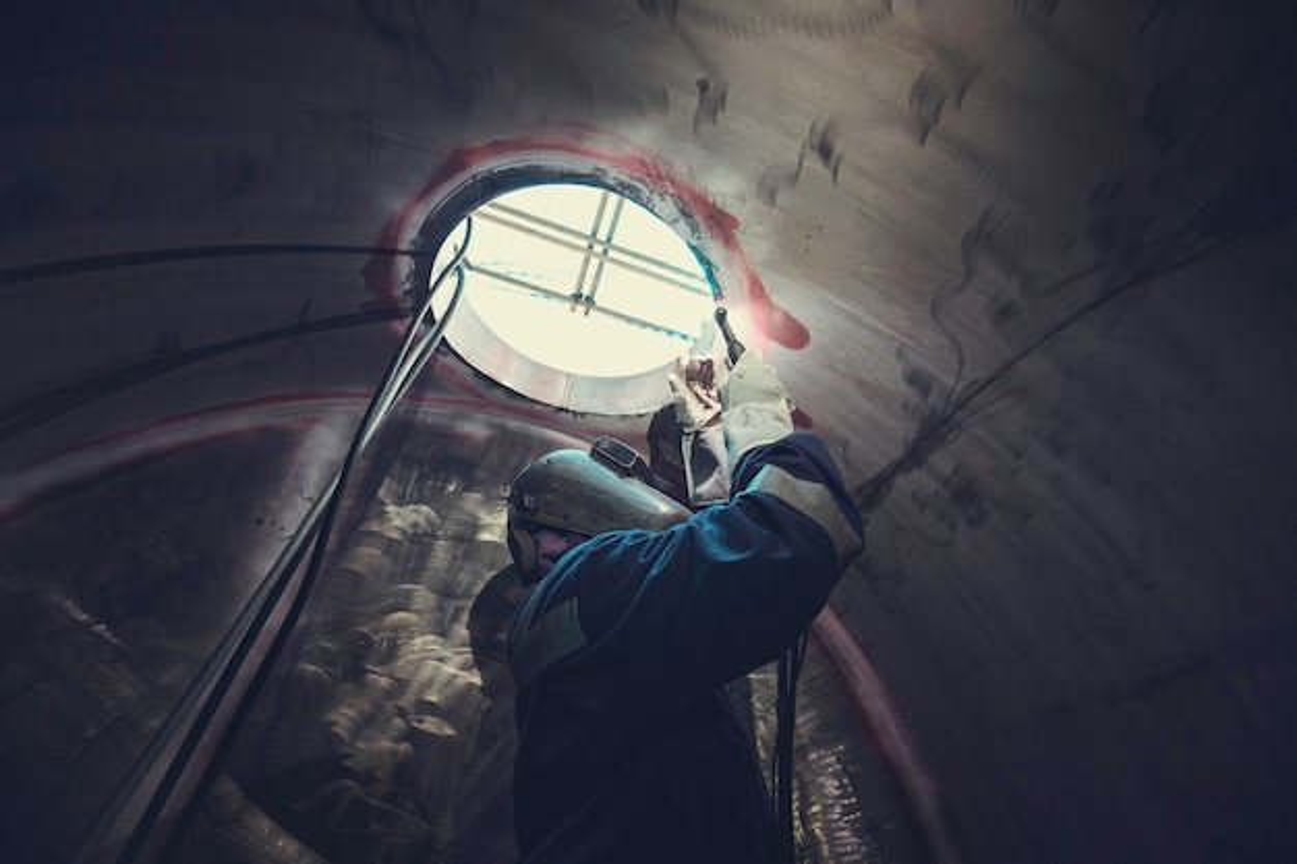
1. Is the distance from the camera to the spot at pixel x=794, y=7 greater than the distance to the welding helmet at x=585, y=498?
Nope
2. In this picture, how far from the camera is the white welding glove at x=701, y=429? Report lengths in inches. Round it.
The estimated depth of the white welding glove at x=701, y=429 from the camera is 52 inches.
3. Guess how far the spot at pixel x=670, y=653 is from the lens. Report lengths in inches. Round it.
The image puts the spot at pixel x=670, y=653 at a depth of 37 inches.
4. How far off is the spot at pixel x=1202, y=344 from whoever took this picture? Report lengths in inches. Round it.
The camera sees the spot at pixel x=1202, y=344 at a depth of 36 inches.
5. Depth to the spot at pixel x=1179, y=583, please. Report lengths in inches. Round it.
The spot at pixel x=1179, y=583 is at a depth of 40 inches.
